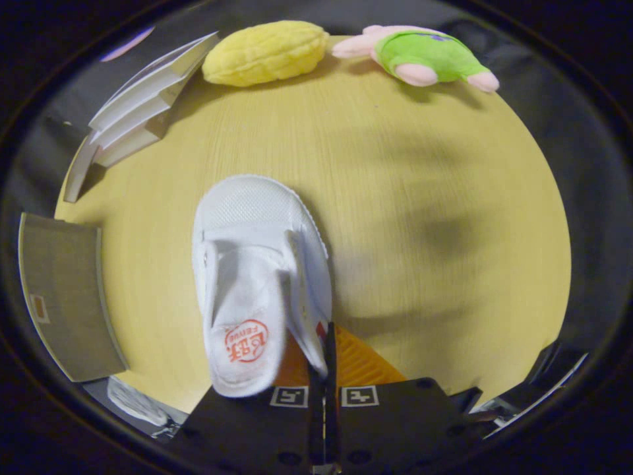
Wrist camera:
What is the distance between the camera and the point at [266, 156]?
7.0 inches.
Distance of the point at [372, 235] from the lens?
6.0 inches.
Where in the image can you see a round wooden table? Write "not visible" for anything that's not in the picture.
[413, 198]
